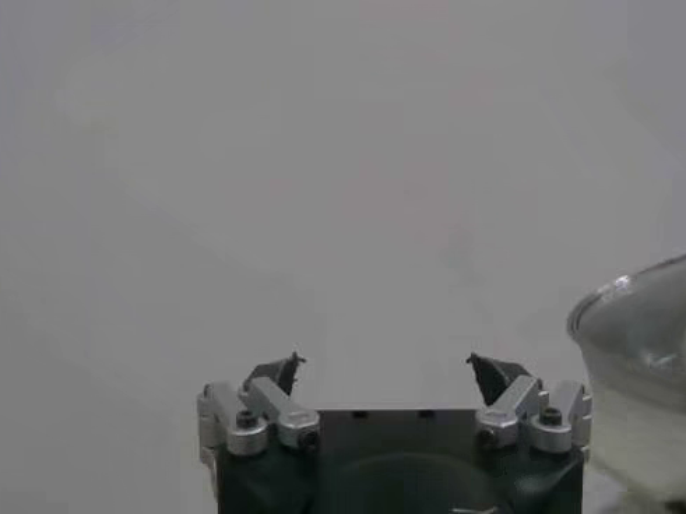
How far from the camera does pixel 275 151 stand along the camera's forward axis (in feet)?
1.546

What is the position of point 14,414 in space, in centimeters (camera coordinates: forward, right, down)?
(47.5, -33.3, 16.0)

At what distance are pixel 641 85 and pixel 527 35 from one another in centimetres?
14.8

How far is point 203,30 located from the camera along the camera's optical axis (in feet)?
1.483

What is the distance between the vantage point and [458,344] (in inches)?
20.04

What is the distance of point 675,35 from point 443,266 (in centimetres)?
36.9

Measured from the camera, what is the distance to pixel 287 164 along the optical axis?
473 mm

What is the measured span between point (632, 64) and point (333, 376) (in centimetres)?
47.9

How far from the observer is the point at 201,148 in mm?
464

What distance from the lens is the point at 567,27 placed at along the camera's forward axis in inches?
19.02

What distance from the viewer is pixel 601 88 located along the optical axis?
1.629 ft

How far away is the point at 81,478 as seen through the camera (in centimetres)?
48.8

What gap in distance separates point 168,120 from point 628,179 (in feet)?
1.647

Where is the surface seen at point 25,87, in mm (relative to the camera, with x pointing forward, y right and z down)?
(443, -299, -160)

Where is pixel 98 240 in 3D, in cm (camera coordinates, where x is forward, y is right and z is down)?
(46.5, -24.3, -1.6)

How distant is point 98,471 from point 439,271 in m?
0.418

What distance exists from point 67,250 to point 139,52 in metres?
0.206

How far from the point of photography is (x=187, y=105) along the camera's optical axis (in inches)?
18.05
